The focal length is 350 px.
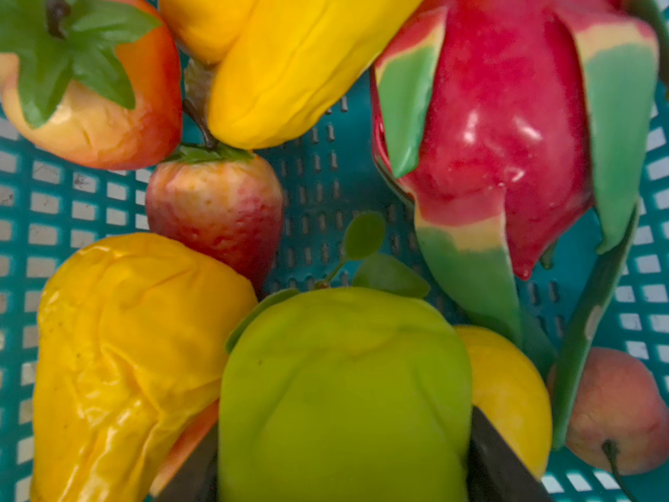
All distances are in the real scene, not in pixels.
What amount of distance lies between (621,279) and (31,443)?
22.0cm

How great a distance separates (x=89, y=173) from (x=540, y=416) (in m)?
0.18

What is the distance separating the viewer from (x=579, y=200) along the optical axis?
0.10 metres

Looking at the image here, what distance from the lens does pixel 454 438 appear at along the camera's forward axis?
0.07 meters

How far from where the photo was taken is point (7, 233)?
0.11 metres

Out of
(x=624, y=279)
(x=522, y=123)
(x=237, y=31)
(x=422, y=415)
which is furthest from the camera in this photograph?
(x=624, y=279)

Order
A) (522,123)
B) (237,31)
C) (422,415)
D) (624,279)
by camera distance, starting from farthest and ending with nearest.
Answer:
(624,279)
(237,31)
(522,123)
(422,415)

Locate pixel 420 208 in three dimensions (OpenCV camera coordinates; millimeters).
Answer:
(30, -14, 120)

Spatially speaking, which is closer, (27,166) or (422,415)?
(422,415)

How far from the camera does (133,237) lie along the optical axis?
4.32 inches

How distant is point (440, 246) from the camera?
11.7 centimetres

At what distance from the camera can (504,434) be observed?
0.11m

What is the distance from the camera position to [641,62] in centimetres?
8.5

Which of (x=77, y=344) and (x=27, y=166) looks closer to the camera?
(x=77, y=344)

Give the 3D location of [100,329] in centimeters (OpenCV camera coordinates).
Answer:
(-6.1, 1.9, 9.6)

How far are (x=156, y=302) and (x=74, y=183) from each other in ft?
0.23

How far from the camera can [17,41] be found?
0.09 m

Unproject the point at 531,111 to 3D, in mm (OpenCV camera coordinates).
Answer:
(55, -36, 93)

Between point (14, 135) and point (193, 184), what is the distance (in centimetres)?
5.6

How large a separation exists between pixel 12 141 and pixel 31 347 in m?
0.06

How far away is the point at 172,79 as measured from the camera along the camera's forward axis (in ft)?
0.40

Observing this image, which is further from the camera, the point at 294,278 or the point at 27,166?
the point at 294,278

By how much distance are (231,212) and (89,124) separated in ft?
0.17
